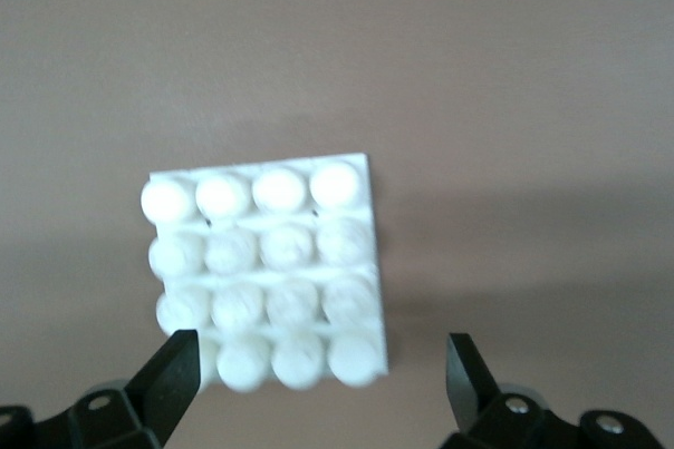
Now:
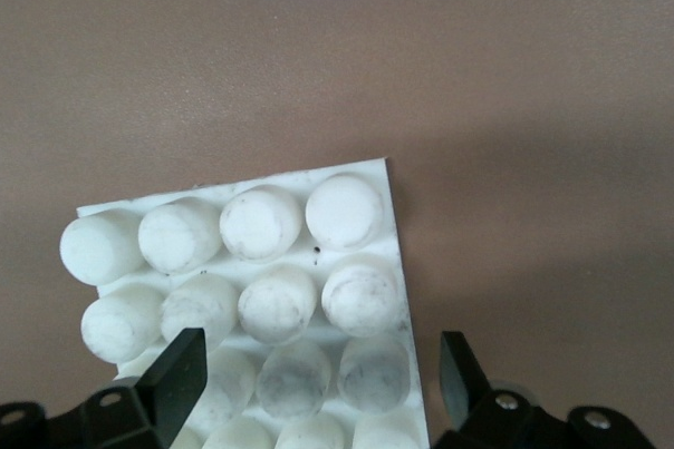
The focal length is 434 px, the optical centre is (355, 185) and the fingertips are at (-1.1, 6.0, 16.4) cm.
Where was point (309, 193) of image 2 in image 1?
[312, 172]
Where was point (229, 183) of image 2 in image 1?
[258, 163]
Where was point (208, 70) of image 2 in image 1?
[250, 86]
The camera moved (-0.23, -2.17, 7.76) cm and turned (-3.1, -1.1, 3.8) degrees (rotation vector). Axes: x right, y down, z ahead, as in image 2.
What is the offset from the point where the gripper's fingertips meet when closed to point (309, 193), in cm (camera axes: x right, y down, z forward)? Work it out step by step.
In image 1: (312, 172)
Lens distortion: small
Corrected for the turn = (312, 172) rotated by (3.1, 1.1, -3.8) degrees = (319, 151)
Disparity in y = 151 - 193 = -42 px
Pixels from centre = 151 - 185 = -34 px
Depth = (focal length * move down - pixels from centre * move ahead) / disparity = (434 * (-2.17) - (-34) * 7.76) / (-42) = (-941.78 - (-263.84)) / (-42) = -677.94 / (-42) = 16.1 cm
Right of the camera = (x - centre x) * depth / focal length = (309 - 355) * 16.1 / 434 = -1.7 cm
Down from the camera = (y - centre y) * depth / focal length = (193 - 185) * 16.1 / 434 = 0.3 cm
Offset = (right, down, depth) - fingertips = (-1.7, 0.3, 16.1) - (-1.1, 6.0, 16.4) = (-0.6, -5.7, -0.3) cm
Between the fingers? no
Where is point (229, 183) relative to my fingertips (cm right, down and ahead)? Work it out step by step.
In image 1: (258, 163)
Lens distortion: small
Corrected for the turn = (258, 163) rotated by (3.1, 1.1, -3.8) degrees = (264, 146)
Disparity in y = 146 - 183 = -37 px
Pixels from centre = 146 - 185 = -39 px
Depth = (focal length * move down - pixels from centre * move ahead) / disparity = (434 * (-2.17) - (-39) * 7.76) / (-37) = (-941.78 - (-302.64)) / (-37) = -639.14 / (-37) = 17.3 cm
Right of the camera = (x - centre x) * depth / focal length = (229 - 355) * 17.3 / 434 = -5.0 cm
Down from the camera = (y - centre y) * depth / focal length = (183 - 185) * 17.3 / 434 = -0.1 cm
Offset = (right, down, depth) - fingertips = (-5.0, -0.1, 17.3) - (-1.1, 6.0, 16.4) = (-3.9, -6.1, 0.9) cm
Between the fingers? no
